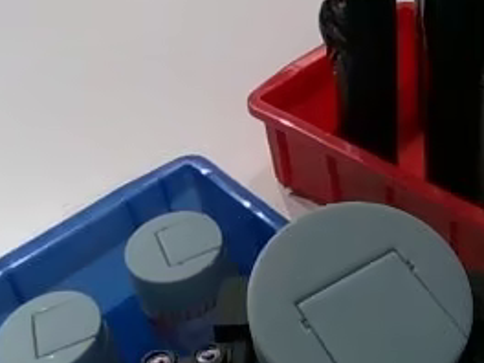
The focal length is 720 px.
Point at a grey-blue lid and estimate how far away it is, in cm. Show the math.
Pixel: (360, 299)
Edges: (248, 310), (472, 310)
Span in the image = 472 − 248 = 224 px
Physical span ≈ 5.0 cm
Distance = focal length × physical span / span in the image = 720 × 5.0 / 224 = 16.1 cm
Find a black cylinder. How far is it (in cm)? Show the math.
Pixel: (356, 19)
Edges: (333, 67), (396, 65)
Span in the image = √((396 − 333)² + (67 − 65)²) = 63 px
Physical span ≈ 3.7 cm
Distance = focal length × physical span / span in the image = 720 × 3.7 / 63 = 42.3 cm
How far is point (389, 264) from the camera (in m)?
0.167
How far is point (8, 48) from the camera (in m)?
0.744
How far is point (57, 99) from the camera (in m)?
0.654
